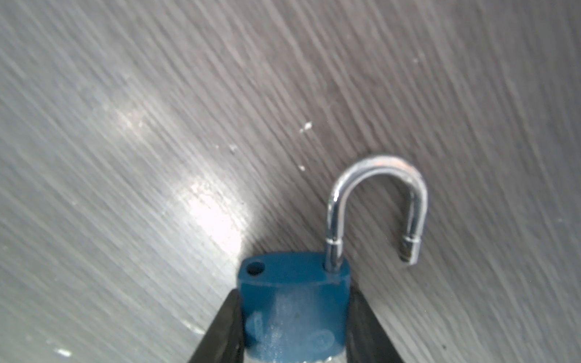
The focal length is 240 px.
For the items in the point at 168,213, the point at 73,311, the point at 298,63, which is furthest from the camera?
the point at 73,311

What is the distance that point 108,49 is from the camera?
6.9 cm

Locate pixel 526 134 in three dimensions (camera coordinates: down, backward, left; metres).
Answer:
(-0.013, -0.070, -0.069)

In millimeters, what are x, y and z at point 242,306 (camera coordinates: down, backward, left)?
(39, -85, 16)

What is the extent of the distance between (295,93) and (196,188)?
0.045m

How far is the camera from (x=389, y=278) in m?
0.094

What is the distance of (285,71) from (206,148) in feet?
0.111

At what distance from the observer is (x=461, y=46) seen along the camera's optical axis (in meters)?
0.062

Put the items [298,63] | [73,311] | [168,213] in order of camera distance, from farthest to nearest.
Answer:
[73,311], [168,213], [298,63]

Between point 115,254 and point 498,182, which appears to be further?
point 115,254

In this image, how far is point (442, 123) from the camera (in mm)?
70

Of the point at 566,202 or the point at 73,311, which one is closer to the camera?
the point at 566,202

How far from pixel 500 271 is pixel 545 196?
29mm

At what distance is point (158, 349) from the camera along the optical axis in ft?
0.388

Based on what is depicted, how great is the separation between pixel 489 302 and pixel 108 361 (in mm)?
170

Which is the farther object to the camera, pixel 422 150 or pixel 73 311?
pixel 73 311

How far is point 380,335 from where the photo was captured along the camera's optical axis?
0.072 m

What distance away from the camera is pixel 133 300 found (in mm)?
107

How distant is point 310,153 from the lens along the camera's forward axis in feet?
0.252

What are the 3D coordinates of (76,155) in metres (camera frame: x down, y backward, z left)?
(-0.008, -0.083, 0.072)

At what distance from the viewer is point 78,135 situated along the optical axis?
80 millimetres
